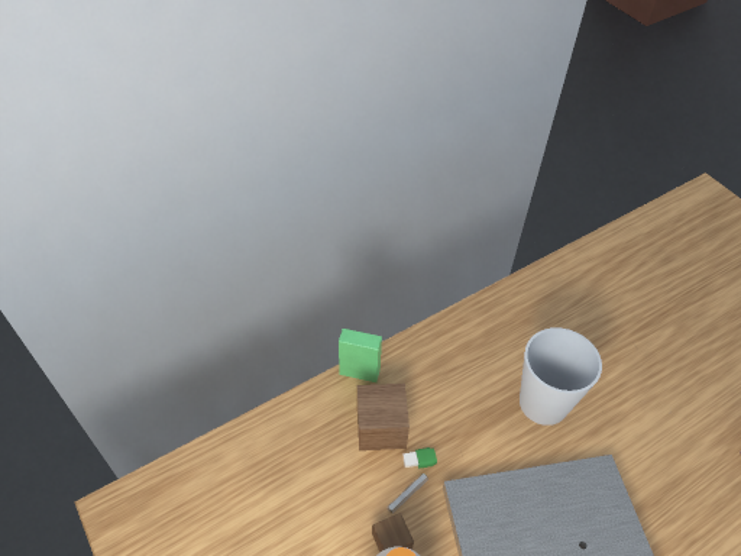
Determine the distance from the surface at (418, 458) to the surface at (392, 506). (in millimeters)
60 mm
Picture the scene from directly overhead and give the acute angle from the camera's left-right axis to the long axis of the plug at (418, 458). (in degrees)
11 degrees
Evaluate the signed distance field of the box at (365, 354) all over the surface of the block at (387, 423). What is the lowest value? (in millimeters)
32 mm
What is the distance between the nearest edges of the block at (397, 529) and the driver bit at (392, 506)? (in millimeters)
10 mm
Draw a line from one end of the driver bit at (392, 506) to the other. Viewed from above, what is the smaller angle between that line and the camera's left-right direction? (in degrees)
43 degrees
